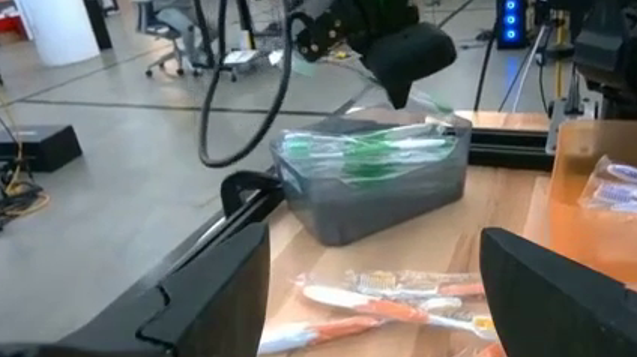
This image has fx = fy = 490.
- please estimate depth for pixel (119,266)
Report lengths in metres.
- Approx. 2.043 metres
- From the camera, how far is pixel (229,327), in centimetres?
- Approx. 8.0 centimetres
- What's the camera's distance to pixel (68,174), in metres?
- Approx. 2.957 metres
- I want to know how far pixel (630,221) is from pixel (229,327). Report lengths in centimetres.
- Approx. 37.0 centimetres
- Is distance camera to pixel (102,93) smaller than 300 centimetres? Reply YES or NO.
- NO
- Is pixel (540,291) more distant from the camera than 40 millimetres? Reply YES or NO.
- YES
